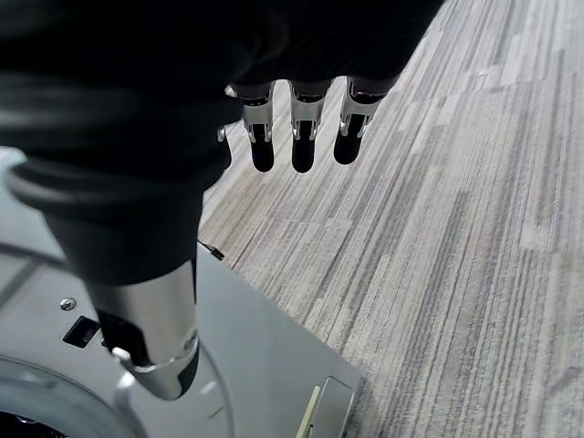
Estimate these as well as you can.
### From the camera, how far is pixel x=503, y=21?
822 millimeters

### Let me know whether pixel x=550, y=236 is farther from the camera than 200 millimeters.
yes

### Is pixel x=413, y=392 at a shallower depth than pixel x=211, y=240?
yes

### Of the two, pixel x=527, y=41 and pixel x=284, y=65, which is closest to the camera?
pixel x=284, y=65

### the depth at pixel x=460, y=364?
406 millimeters

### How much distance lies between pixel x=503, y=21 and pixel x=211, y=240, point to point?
1096 millimeters

